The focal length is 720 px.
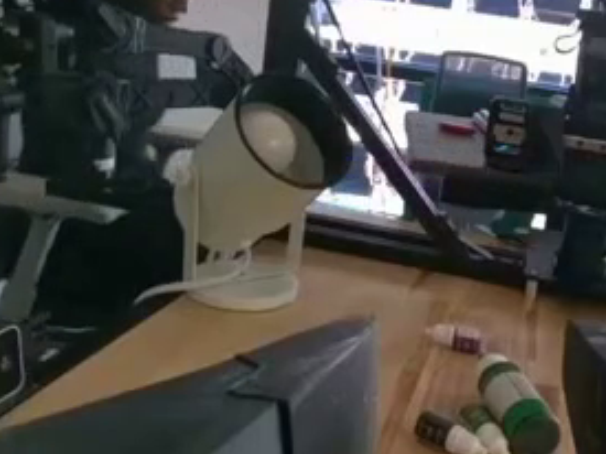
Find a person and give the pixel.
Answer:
[135, 5]

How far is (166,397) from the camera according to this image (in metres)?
0.069

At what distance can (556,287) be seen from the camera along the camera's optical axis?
0.744m

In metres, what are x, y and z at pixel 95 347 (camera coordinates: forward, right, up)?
(0.555, -0.149, -0.088)

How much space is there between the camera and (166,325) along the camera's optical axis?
601 mm

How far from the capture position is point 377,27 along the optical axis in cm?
352.2

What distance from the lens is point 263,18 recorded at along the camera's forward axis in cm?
80.2

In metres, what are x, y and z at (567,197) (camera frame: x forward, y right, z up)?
(0.717, 0.277, 0.031)

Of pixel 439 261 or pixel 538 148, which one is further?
pixel 439 261

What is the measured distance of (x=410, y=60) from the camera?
3501mm

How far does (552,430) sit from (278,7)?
0.531m

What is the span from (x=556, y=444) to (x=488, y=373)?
3.27 inches

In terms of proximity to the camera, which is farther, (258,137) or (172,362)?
(258,137)

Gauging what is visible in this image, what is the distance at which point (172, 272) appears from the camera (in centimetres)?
69.1

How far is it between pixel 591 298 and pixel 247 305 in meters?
0.371

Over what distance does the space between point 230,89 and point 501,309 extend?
0.340 m

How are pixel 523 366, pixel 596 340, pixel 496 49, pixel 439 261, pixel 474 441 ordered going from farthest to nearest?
pixel 496 49, pixel 439 261, pixel 523 366, pixel 474 441, pixel 596 340

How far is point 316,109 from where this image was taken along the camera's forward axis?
0.646 meters
